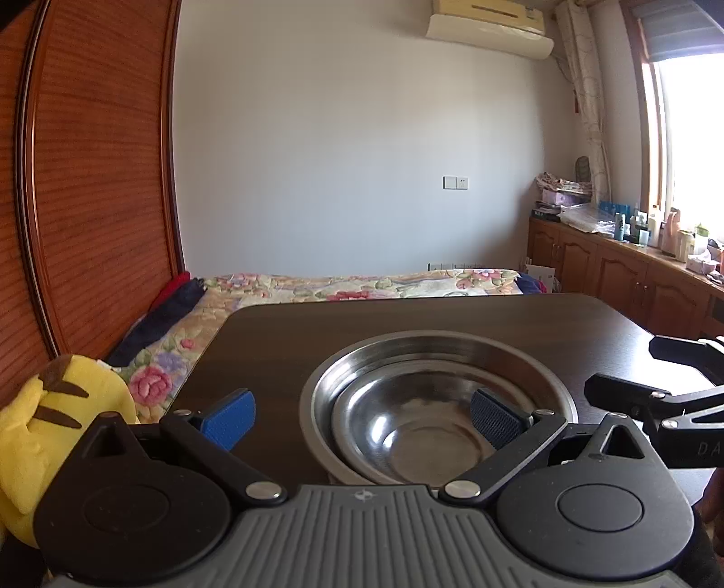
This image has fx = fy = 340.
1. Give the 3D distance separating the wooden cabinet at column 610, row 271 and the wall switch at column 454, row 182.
approx. 3.7 ft
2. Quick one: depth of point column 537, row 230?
approx. 6.7 ft
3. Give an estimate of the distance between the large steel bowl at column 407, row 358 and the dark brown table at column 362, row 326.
approx. 0.6 ft
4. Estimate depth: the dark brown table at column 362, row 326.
approx. 1.5 ft
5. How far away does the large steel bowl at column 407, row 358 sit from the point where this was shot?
approx. 0.9 ft
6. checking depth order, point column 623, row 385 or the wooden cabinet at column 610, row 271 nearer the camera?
point column 623, row 385
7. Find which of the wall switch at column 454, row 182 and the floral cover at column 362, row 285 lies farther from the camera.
the wall switch
